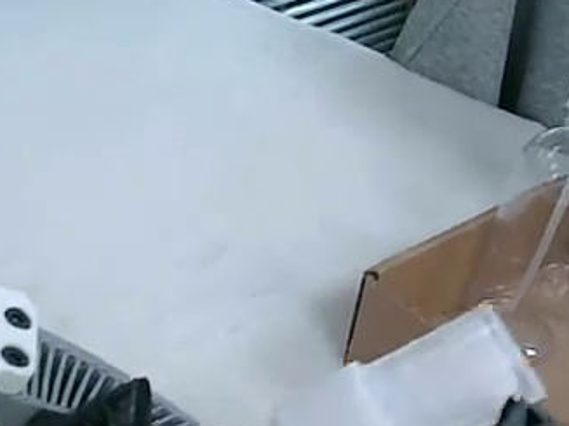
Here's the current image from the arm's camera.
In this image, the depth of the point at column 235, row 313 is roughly 33.5 centimeters.
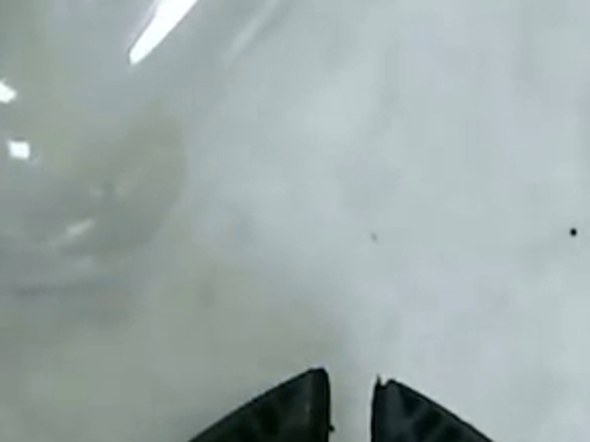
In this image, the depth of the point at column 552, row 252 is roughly 13.4 centimeters.
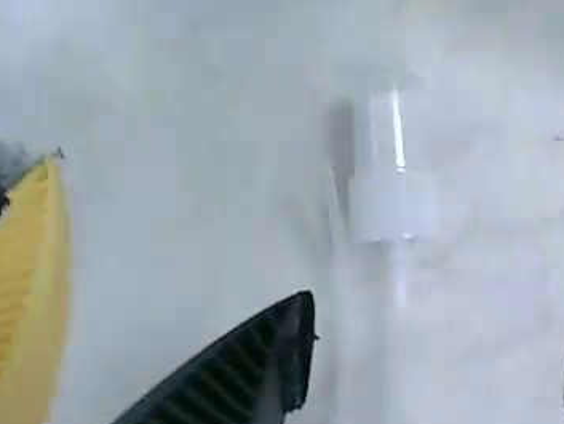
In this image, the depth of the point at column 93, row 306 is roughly 22.2 centimeters.
